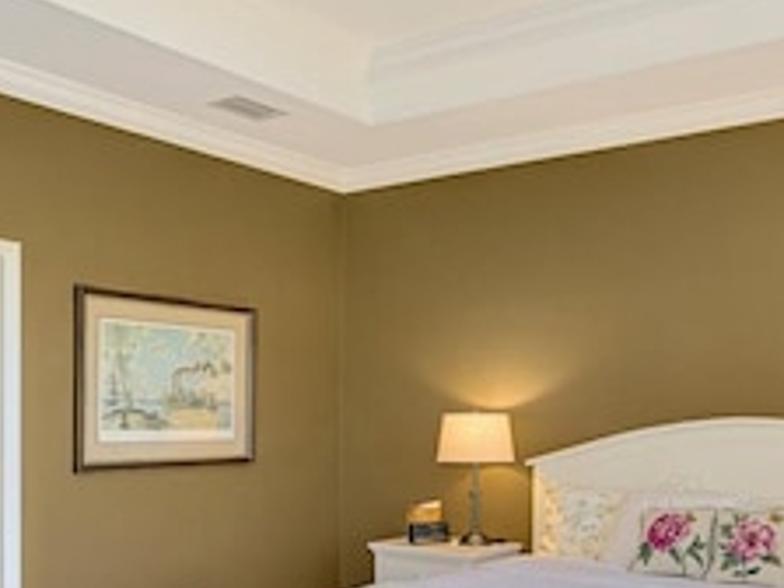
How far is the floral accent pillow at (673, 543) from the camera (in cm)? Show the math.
Edge pixels: (635, 544), (711, 544)
True size ≈ 29.4 cm
Apparent size = 711 − 635 = 76 px
Focal length ≈ 1040 px
Depth = focal length × true size ÷ apparent size = 1040 × 29.4 ÷ 76 = 402.3 cm
